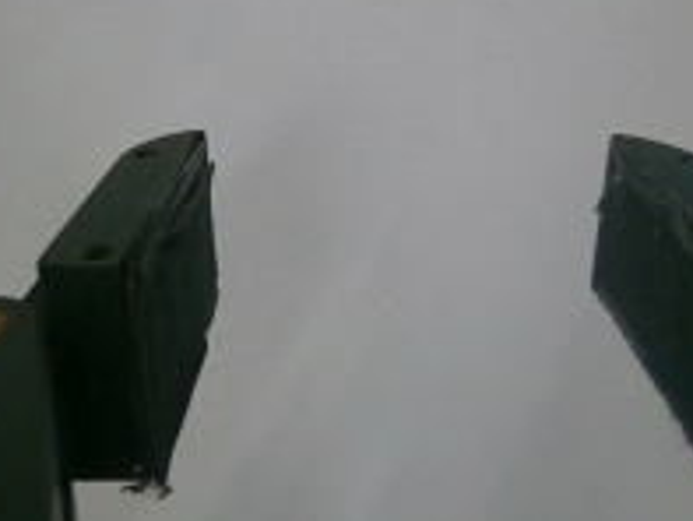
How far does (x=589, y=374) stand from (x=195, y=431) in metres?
0.10

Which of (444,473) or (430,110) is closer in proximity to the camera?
(444,473)

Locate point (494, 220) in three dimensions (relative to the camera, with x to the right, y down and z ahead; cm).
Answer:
(3.9, -1.1, 20.3)

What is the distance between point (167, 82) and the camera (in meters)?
0.20

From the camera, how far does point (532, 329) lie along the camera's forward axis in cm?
19.6

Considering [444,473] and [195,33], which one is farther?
[195,33]

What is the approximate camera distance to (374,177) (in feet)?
0.66

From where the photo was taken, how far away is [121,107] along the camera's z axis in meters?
0.20

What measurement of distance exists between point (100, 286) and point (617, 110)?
7.14 inches

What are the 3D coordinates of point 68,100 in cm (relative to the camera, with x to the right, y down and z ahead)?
(-7.1, -4.1, 19.3)

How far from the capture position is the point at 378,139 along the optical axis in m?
0.20

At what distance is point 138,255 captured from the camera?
0.262ft

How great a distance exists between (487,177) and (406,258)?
33 millimetres

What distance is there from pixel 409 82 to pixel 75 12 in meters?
0.09

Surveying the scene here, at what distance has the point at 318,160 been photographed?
199 mm

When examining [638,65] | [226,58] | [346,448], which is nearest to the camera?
[346,448]

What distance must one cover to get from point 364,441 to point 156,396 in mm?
105

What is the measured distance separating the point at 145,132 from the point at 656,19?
0.16 m

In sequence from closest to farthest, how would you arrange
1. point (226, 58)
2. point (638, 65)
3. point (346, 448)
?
1. point (346, 448)
2. point (226, 58)
3. point (638, 65)

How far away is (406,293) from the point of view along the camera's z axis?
19.3 cm

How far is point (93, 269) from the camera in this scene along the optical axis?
0.08 meters

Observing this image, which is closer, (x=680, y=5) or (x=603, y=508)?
(x=603, y=508)

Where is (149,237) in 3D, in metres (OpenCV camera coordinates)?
(-0.021, -0.003, 0.083)
